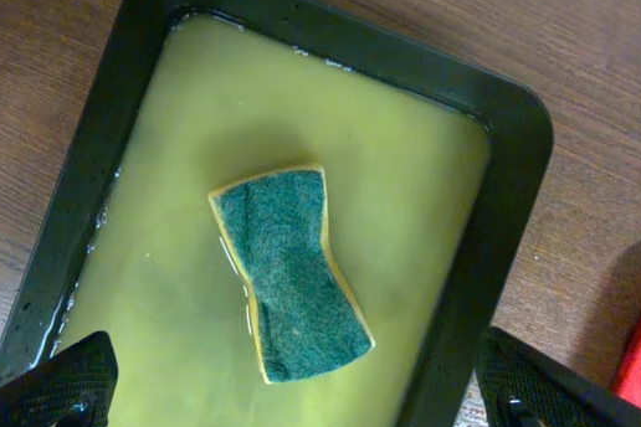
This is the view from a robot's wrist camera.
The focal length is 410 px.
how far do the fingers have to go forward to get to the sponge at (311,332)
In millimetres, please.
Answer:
62
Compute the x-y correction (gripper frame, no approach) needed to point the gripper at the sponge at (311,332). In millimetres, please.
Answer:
right by 6 and down by 52
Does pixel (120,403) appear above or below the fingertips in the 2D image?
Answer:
below
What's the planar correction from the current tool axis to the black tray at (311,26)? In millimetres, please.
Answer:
right by 6 and up by 66
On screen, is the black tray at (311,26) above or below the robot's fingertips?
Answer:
above
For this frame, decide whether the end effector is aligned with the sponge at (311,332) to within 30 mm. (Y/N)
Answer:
N
